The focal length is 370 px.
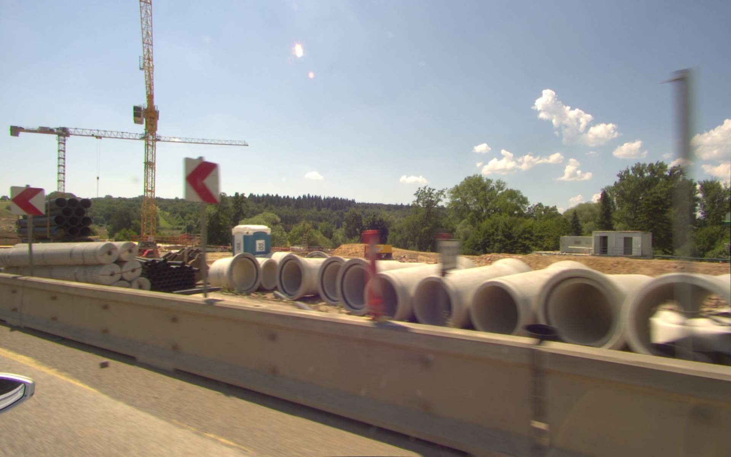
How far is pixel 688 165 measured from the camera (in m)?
2.22

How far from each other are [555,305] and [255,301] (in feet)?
19.9

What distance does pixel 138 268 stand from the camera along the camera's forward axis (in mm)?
8994

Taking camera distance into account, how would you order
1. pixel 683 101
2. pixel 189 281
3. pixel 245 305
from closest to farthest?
pixel 683 101, pixel 245 305, pixel 189 281

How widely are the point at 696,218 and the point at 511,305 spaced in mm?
5720

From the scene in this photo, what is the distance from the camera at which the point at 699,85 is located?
208 cm

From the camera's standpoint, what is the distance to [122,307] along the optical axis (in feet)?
15.7

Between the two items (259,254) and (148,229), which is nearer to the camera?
(259,254)

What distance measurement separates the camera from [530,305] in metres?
6.16

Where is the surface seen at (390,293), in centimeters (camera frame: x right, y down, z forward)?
(57, 128, 865)

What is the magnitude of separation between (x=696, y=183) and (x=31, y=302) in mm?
8583

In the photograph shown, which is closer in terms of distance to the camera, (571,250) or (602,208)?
(571,250)

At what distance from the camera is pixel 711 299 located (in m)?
5.89

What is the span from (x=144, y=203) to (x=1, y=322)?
8155cm

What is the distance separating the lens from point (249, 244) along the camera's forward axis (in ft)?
47.1

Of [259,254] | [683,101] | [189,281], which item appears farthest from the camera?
[259,254]

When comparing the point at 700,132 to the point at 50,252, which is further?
the point at 50,252

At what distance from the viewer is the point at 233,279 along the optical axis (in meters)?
11.9

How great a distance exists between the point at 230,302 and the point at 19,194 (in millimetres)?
4249

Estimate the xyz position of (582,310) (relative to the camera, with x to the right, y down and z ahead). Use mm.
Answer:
(3918, 1302, 6754)

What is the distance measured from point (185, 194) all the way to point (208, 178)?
0.37m

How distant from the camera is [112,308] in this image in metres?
4.90

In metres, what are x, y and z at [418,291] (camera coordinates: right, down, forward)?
(1.05, 1.07, 7.53)
